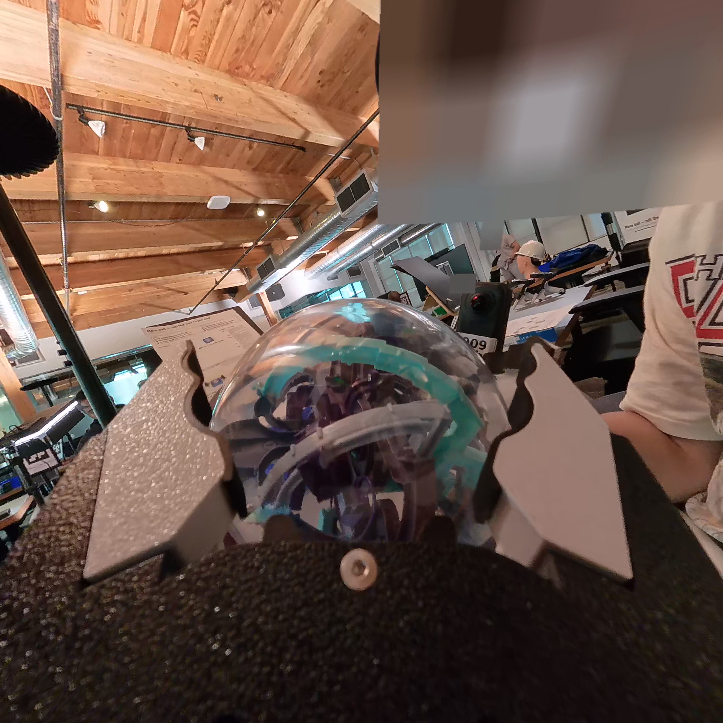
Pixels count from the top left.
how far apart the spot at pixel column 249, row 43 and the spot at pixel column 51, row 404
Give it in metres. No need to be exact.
5.77 metres
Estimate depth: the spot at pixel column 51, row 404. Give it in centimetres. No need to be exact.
489 centimetres
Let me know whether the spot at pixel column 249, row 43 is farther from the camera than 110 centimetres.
Yes
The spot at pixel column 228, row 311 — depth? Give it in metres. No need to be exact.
1.02 metres
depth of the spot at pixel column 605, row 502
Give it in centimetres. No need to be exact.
6 centimetres
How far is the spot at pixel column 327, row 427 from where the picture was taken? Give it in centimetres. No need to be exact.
12 centimetres
